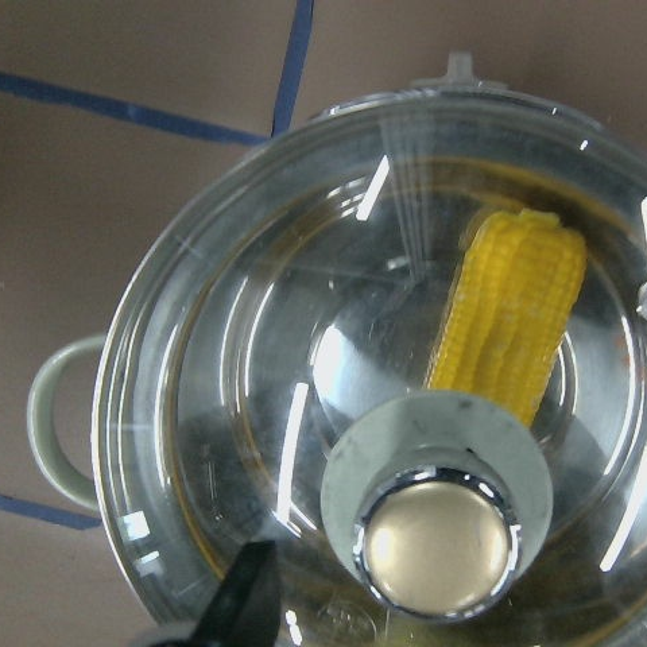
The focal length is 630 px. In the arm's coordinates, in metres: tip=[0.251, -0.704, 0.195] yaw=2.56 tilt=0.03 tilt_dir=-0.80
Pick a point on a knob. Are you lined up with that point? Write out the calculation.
Knob: at (436, 547)
Spot straight below the gripper: (464, 549)
Gap right in the picture ≈ -0.007 m
Gap up in the picture ≈ 0.001 m
Picture right, in the arm's axes = (cos(yaw), sin(yaw)) = (cos(2.56), sin(2.56)) = (-0.836, 0.549)
Picture up, in the arm's axes = (-sin(yaw), cos(yaw)) = (-0.549, -0.836)
Move = gap right × picture right + gap up × picture up = -0.007 × (-0.836, 0.549) + 0.001 × (-0.549, -0.836) = (0.005, -0.005) m
Target = tip + move = (0.251, -0.704) + (0.005, -0.005) = (0.256, -0.709) m
Length of the move = √(0.005² + (-0.005)²) = 0.007 m
Lined up (within 0.02 m)? 0.007 < 0.02, so yes
